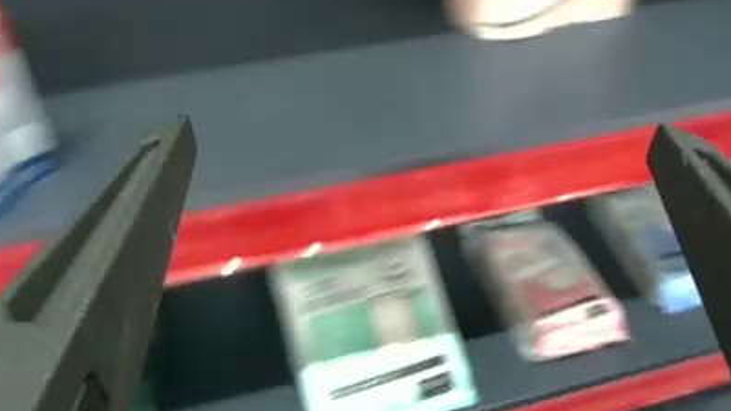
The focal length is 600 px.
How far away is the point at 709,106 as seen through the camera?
1.256ft

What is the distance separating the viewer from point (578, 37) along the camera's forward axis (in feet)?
1.500

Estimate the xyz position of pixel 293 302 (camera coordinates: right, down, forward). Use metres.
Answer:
(-0.079, 0.106, 0.671)

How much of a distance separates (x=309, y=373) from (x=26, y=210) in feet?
1.236

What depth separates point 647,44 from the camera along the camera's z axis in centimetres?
44.3

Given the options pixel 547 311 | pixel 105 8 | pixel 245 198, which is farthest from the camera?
pixel 547 311

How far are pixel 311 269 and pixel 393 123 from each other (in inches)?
12.90

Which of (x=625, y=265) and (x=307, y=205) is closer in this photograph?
(x=307, y=205)

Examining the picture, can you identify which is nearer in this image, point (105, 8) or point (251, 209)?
point (251, 209)

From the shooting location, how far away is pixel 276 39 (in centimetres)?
47.6

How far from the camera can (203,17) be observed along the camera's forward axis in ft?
1.660

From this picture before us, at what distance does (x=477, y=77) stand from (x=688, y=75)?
0.146 metres

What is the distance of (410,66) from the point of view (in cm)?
44.0

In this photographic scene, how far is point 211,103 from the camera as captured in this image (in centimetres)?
41.6

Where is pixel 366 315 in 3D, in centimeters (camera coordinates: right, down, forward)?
(0.1, 12.1, 67.3)

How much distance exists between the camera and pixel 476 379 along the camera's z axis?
27.62 inches

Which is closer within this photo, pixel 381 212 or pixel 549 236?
pixel 381 212

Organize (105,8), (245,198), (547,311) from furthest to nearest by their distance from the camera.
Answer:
1. (547,311)
2. (105,8)
3. (245,198)

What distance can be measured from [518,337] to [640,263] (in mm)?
196

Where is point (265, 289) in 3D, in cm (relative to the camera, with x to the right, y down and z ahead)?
(-12.7, 10.7, 77.8)

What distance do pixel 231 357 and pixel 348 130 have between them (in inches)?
17.89

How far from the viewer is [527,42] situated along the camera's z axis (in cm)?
45.7

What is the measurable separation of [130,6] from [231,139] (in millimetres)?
227
